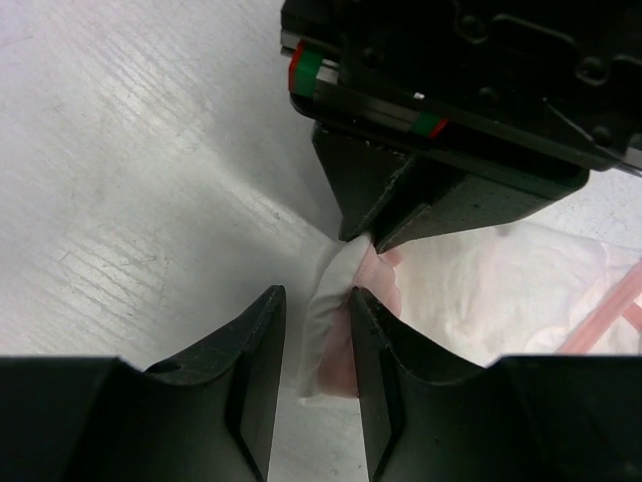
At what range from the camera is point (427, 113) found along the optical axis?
0.218 feet

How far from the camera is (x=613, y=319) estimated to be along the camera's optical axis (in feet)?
0.650

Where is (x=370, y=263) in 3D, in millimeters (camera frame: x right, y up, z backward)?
(19, -9, -147)

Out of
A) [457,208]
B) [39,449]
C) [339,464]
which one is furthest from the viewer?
[339,464]

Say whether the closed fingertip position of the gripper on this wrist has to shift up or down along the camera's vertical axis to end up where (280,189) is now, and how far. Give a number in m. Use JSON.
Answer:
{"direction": "up", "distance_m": 0.038}

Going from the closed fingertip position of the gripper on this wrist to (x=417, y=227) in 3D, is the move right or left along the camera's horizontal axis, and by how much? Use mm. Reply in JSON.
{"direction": "right", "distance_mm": 32}

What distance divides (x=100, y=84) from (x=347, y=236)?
10.2 centimetres

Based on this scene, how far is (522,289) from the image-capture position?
0.184 meters

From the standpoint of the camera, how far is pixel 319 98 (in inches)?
2.91

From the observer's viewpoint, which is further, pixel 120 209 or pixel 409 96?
pixel 120 209

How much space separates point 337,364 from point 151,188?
9.4 cm

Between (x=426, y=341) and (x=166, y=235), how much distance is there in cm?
10.0

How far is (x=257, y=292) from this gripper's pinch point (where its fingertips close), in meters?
0.022

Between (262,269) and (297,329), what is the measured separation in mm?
28

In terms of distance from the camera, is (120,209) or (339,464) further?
(339,464)

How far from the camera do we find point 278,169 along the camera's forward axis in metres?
0.154

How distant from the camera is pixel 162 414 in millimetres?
44

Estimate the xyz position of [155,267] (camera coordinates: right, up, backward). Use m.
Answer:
(-0.060, -0.010, -0.144)

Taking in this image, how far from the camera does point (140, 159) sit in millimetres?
141

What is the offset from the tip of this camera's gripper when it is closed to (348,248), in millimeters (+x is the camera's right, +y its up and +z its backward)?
(14, 15, 4)

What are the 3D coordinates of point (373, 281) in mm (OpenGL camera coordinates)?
(21, -16, -150)

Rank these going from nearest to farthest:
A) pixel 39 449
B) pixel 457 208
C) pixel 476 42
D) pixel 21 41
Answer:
pixel 39 449 → pixel 476 42 → pixel 457 208 → pixel 21 41

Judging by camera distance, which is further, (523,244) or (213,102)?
(523,244)

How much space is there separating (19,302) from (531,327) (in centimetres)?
21.2

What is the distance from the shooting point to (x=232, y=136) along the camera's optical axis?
0.149 meters

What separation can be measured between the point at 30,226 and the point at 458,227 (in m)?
0.139

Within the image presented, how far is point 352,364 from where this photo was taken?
15.0 centimetres
